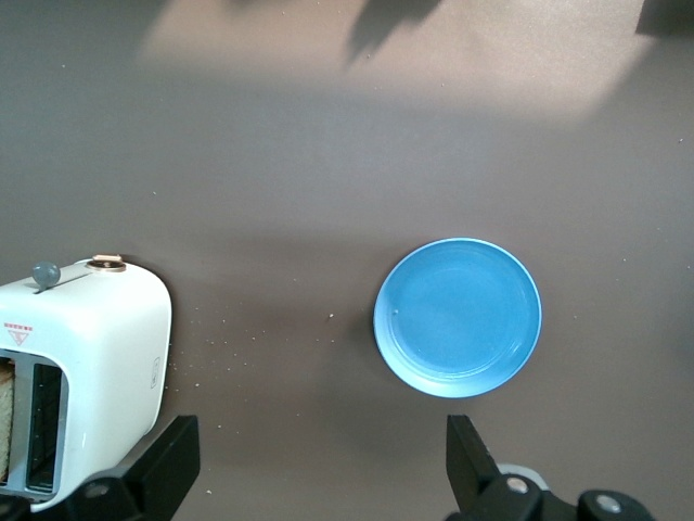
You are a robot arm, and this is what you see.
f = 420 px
How wide is the blue plate near <457, 317>, so I know how far to open the claw? I need it in millimeters.

199mm

Pick the nearer of the blue plate near <457, 317> and the white toaster near <93, 370>.

the white toaster

